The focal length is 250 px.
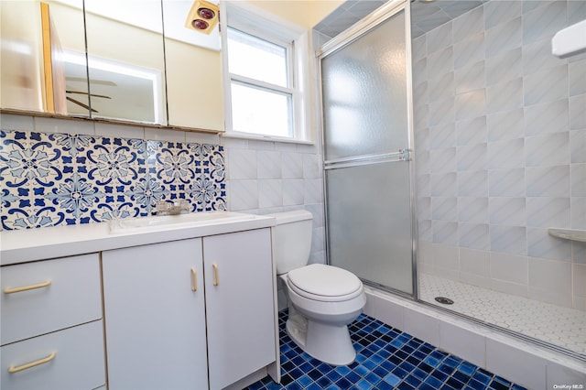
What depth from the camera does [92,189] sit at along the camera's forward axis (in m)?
1.25

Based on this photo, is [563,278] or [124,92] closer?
[124,92]

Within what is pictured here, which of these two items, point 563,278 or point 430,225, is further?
point 430,225

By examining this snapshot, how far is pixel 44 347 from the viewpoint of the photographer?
0.75 m

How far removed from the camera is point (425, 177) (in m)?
2.37

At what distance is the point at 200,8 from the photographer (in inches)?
61.5

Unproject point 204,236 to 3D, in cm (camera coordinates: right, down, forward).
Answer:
(-36, 17, 104)

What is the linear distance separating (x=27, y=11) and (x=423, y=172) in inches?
109

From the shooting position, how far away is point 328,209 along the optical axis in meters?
2.22

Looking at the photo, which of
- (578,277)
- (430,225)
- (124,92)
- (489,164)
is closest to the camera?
(124,92)

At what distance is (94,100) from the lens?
1.24 meters

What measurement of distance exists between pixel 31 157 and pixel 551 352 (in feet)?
8.17

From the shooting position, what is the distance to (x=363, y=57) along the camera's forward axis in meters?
1.87

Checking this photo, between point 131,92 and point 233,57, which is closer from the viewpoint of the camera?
point 131,92

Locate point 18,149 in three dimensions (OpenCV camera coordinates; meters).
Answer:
(-1.19, -0.20, 1.10)

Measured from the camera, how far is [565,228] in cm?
167

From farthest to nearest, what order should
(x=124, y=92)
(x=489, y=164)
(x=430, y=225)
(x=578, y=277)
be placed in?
(x=430, y=225) > (x=489, y=164) > (x=578, y=277) > (x=124, y=92)

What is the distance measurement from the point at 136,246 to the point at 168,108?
880mm

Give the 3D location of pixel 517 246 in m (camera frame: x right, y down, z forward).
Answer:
(1.66, 0.38, 1.88)

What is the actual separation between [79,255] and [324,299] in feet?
3.32

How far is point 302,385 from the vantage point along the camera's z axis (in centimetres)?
123

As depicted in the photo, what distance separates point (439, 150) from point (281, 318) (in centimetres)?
195

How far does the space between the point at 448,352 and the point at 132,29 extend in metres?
2.45
